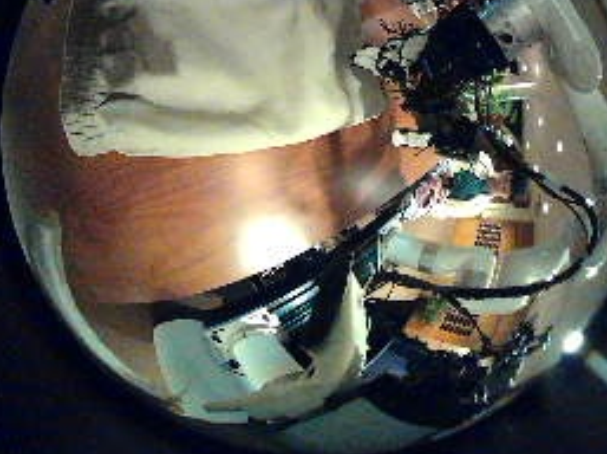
**What's the camera depth reading for the surface at 449,46?
[1] 77 mm [2] 47 mm [3] 28 mm [4] 126 mm**
1

**Who's farther from the camera here, the surface at 331,95 or the surface at 268,273?
[1] the surface at 268,273 [2] the surface at 331,95**
1

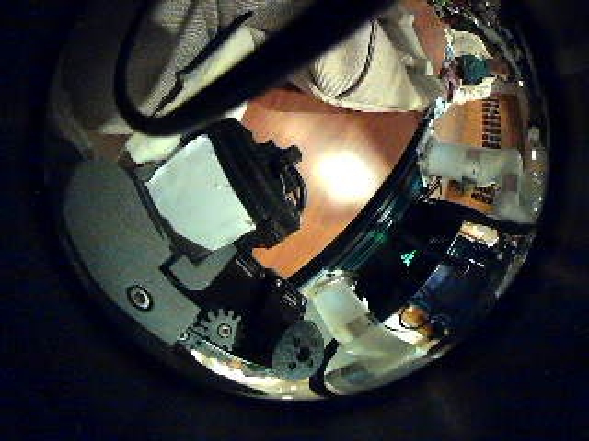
**What's the camera depth reading for the surface at 383,177?
[1] 91 mm [2] 543 mm [3] 165 mm [4] 299 mm**
3

**Who's farther from the camera here, the surface at 391,157 or the surface at 383,223?
[1] the surface at 383,223 [2] the surface at 391,157**
1

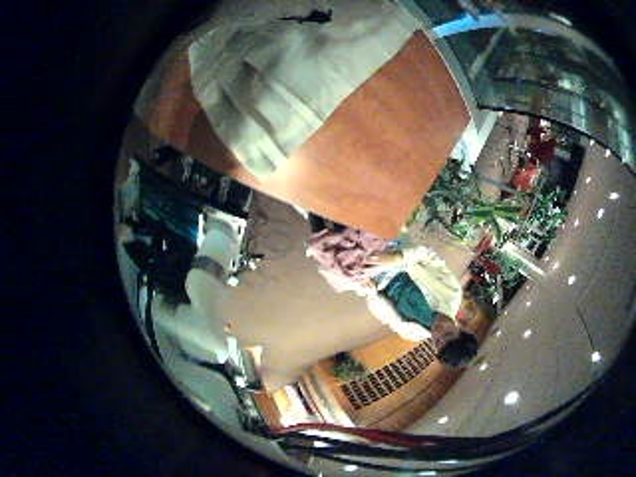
**What's the camera depth reading for the surface at 307,130?
[1] 263 mm [2] 1195 mm [3] 435 mm [4] 721 mm**
1

**Who's farther from the camera here, the surface at 289,175 or the surface at 446,114?
[1] the surface at 446,114 [2] the surface at 289,175**
1

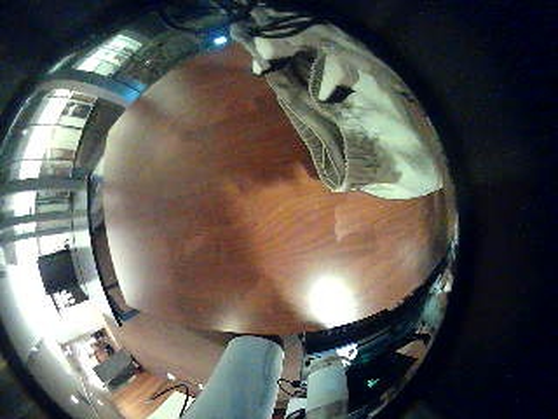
**What's the camera depth reading for the surface at 264,274?
[1] 151 mm [2] 214 mm [3] 304 mm**
1

**Who's farther from the camera here, the surface at 129,144 or the surface at 227,212?
[1] the surface at 227,212 [2] the surface at 129,144**
2

